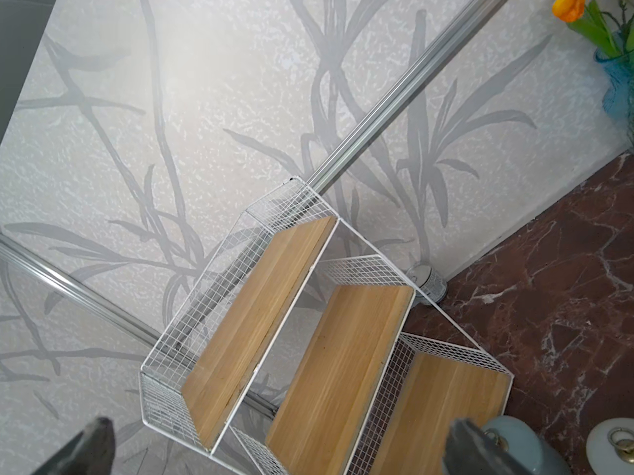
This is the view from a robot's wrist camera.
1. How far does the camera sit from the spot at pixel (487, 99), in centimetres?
68.2cm
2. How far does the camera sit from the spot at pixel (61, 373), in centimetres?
66.9cm
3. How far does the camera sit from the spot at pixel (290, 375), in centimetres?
98.9cm
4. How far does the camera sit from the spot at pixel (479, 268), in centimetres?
77.5cm
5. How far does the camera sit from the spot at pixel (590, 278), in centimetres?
60.0cm
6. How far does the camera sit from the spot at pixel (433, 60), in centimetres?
60.6cm
